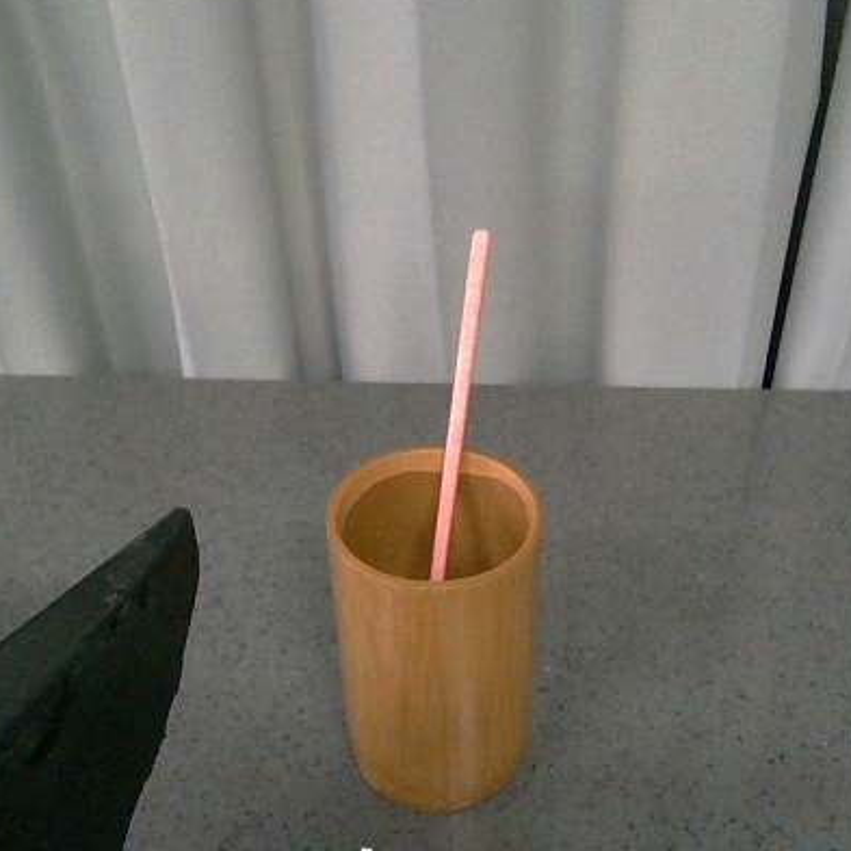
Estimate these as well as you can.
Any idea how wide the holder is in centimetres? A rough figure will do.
7 cm, roughly.
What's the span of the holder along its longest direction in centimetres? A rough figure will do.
I'd guess 15 cm.
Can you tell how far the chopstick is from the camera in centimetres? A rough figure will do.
The depth is 35 cm.
